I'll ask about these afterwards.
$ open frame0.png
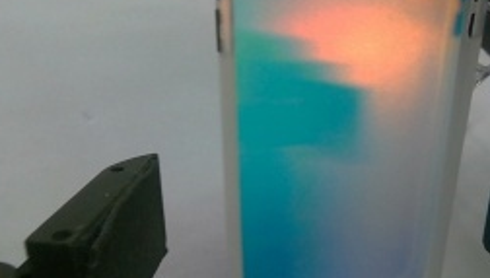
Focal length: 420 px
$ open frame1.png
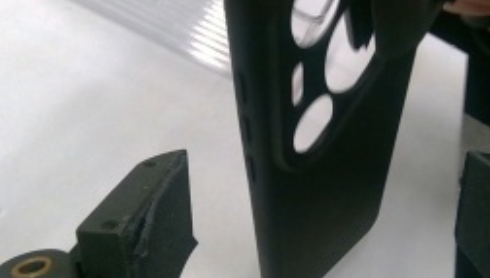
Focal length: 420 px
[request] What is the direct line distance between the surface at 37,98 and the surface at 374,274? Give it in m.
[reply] 0.228 meters
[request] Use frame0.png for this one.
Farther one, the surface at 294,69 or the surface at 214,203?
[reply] The surface at 214,203
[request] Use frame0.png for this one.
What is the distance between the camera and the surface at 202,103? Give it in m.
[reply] 0.234 meters
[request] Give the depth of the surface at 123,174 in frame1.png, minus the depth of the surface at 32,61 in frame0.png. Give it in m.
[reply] 0.035 meters
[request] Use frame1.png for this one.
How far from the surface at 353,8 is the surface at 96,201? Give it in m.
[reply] 0.172 meters
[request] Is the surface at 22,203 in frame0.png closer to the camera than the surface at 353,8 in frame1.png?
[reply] No
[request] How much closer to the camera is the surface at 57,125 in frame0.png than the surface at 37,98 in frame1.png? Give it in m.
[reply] 0.071 meters
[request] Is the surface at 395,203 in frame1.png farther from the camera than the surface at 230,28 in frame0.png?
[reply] Yes
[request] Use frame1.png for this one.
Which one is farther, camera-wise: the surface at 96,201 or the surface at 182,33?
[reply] The surface at 182,33
